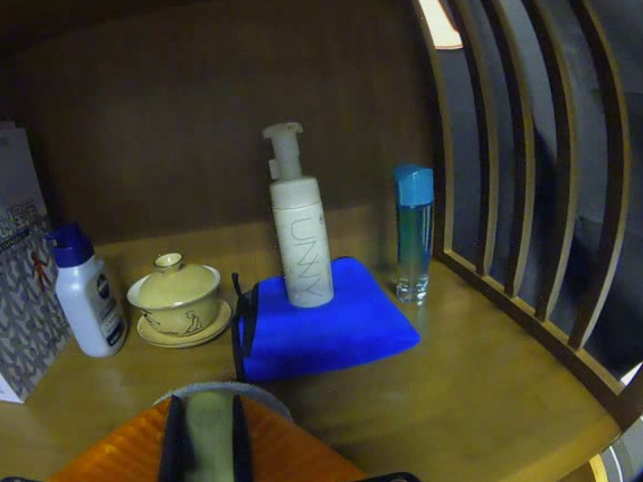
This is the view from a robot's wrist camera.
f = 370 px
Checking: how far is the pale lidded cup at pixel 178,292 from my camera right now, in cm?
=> Roughly 27.1 cm.
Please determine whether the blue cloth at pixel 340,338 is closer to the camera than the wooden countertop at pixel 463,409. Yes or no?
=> No.
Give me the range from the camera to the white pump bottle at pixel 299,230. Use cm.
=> It's about 31.2 cm away.
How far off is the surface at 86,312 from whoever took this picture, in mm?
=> Approximately 243 mm.
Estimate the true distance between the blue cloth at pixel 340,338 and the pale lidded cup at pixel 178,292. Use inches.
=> 5.3 in or so.
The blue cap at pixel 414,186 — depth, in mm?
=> It's about 309 mm away.
